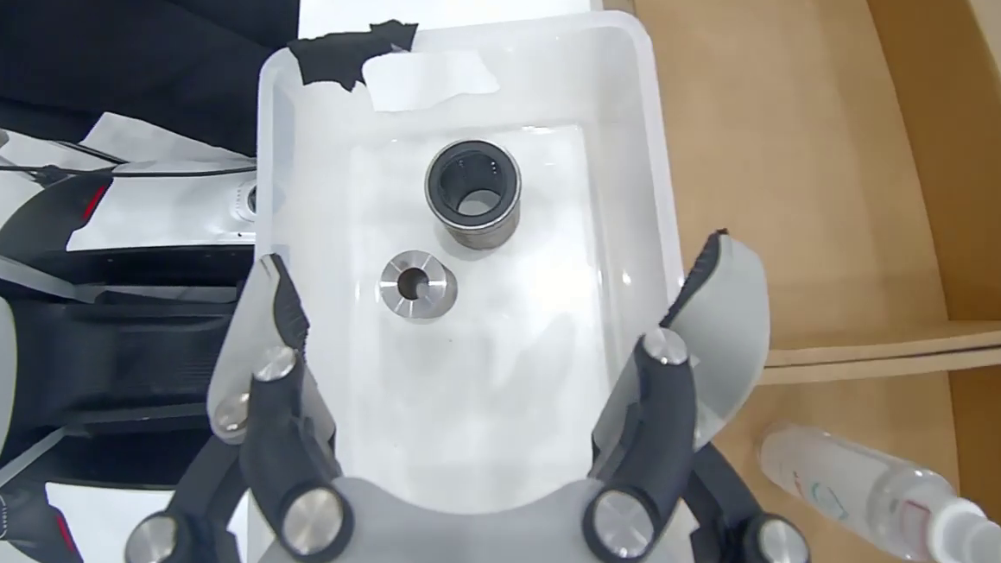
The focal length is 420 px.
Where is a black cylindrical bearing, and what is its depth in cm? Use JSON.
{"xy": [471, 184], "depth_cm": 27.0}
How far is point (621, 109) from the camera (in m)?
0.221
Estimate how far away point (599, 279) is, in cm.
26.9
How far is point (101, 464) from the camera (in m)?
0.496
